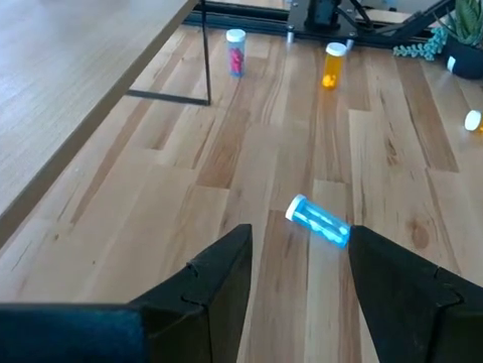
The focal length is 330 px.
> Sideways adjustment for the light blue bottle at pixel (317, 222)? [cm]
Right by 2.8 cm.
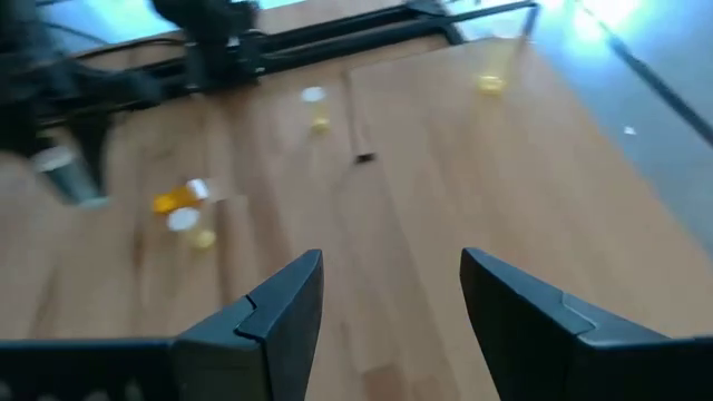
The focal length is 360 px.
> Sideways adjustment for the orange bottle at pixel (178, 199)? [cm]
Left by 24.8 cm.
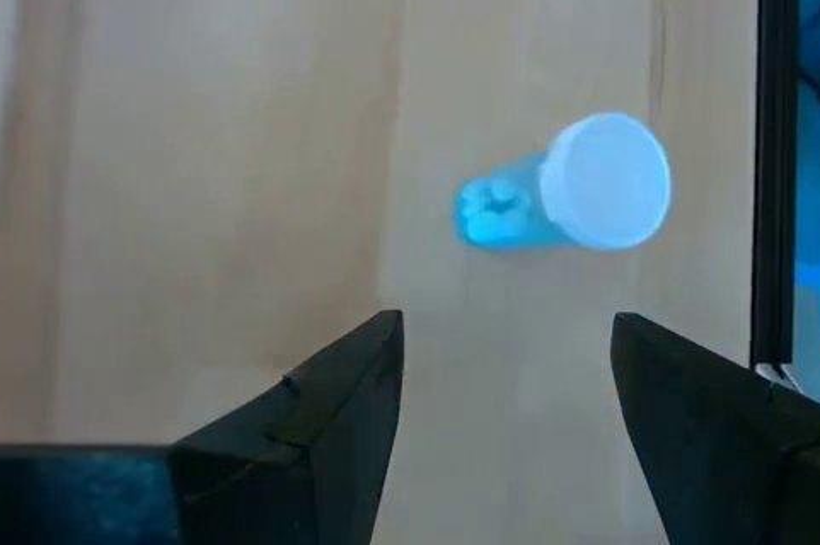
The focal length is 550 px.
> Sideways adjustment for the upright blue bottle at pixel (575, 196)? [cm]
Right by 1.1 cm.
